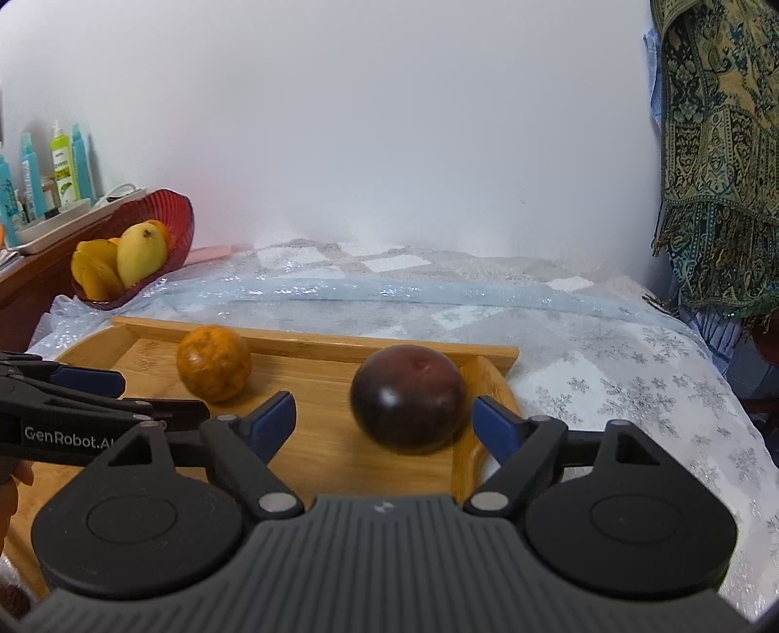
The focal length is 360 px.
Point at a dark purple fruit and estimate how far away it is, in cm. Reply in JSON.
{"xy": [408, 397], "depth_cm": 17.6}
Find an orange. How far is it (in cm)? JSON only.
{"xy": [214, 363], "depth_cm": 20.8}
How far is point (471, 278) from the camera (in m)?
0.425
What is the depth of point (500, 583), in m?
0.037
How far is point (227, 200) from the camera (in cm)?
59.8
